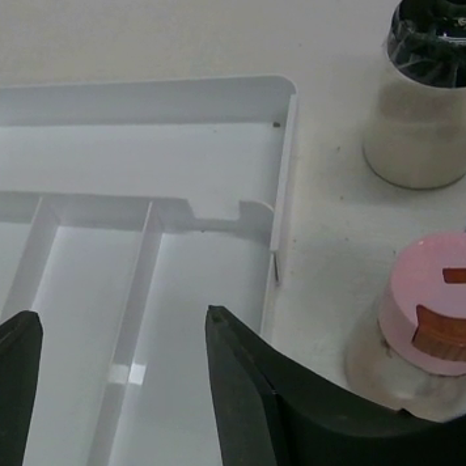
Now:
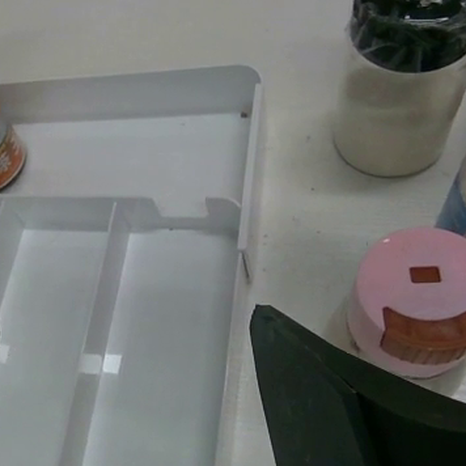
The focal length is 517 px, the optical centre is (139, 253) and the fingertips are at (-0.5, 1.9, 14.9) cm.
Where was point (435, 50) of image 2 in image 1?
out of view
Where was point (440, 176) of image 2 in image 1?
out of view
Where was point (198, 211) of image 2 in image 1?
[231, 214]
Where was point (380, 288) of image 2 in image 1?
[414, 287]
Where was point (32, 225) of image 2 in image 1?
[67, 223]
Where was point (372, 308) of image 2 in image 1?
[406, 305]
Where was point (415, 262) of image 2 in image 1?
[448, 263]
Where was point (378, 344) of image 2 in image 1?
[410, 341]
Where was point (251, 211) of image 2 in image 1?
[284, 215]
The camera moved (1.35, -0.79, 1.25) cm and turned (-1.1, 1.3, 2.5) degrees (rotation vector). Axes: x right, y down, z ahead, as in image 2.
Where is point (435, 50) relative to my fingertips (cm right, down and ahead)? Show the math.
Same point in image 1: out of view, so can't triangulate
Depth by eye ≈ 23.0 cm
Right of the camera ≈ 13.3 cm
Down from the camera ≈ -9.2 cm
From the fingertips = (right, down, depth) − fingertips = (13.3, -9.2, 23.0) − (-0.5, 1.9, 14.9) = (13.8, -11.1, 8.1) cm
Between the fingers? no
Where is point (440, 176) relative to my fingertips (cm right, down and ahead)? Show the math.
Same point in image 1: out of view, so can't triangulate
Depth by eye ≈ 30.6 cm
Right of the camera ≈ 18.0 cm
Down from the camera ≈ -4.6 cm
From the fingertips = (right, down, depth) − fingertips = (18.0, -4.6, 30.6) − (-0.5, 1.9, 14.9) = (18.5, -6.5, 15.7) cm
Between the fingers? no
